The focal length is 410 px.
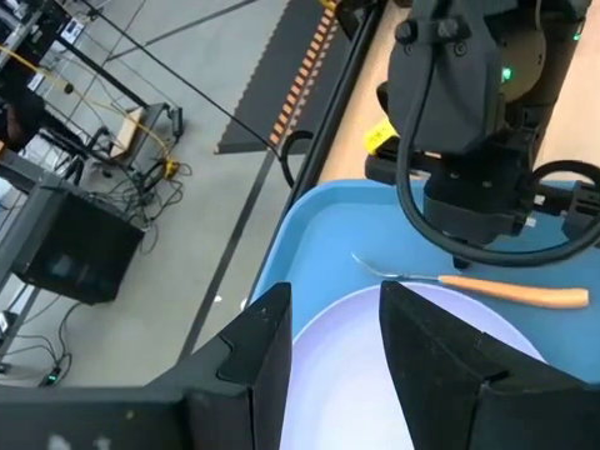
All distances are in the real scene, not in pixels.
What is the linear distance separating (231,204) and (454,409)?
7.157ft

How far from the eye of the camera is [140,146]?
2.928m

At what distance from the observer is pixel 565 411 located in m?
0.042

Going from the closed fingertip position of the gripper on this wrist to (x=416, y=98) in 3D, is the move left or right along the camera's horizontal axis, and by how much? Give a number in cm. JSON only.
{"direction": "right", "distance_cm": 4.8}

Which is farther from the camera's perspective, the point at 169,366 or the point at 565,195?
the point at 169,366

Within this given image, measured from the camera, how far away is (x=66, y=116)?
10.279ft

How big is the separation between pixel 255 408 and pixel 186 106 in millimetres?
3229

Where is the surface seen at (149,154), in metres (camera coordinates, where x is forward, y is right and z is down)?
(2.897, -1.073, -0.502)

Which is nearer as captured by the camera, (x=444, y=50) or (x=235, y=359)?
(x=235, y=359)

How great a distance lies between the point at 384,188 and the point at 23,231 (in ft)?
8.407

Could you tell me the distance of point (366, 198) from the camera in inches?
17.95

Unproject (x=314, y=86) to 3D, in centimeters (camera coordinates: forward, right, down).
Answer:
(197.8, 7.1, -67.3)

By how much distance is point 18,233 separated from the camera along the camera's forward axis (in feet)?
7.689

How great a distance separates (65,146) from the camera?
2.927 m

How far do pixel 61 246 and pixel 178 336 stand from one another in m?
0.914

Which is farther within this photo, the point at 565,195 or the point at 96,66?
the point at 96,66

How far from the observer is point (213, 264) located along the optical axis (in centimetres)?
208.5

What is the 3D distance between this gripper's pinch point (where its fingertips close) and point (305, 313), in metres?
0.345

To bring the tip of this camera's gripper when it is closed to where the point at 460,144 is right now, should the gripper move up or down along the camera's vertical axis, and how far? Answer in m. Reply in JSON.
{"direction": "up", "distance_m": 0.060}

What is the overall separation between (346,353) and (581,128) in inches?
11.85

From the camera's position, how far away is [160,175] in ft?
8.995

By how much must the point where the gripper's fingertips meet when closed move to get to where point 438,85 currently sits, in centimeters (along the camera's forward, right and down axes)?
(8.9, 5.6, -8.9)

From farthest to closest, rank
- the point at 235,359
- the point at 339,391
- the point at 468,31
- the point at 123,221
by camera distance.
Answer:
the point at 123,221 → the point at 339,391 → the point at 468,31 → the point at 235,359

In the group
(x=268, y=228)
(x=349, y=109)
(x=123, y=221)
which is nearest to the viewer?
(x=349, y=109)

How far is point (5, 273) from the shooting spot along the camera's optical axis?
251.1cm

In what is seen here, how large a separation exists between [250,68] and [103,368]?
2.006 m

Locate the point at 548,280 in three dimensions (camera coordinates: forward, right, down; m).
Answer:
(0.320, 0.199, 0.045)
